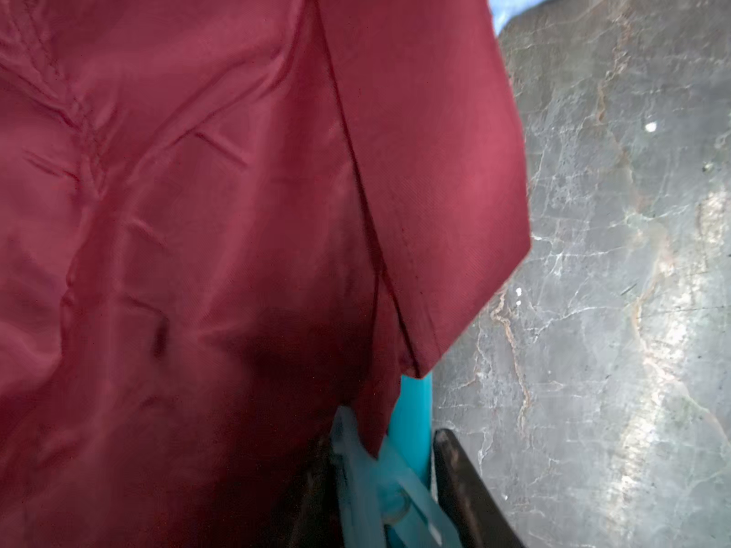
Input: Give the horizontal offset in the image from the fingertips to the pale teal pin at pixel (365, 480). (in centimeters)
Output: 0.4 centimetres to the left.
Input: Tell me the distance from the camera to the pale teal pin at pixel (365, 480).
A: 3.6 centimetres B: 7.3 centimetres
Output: B
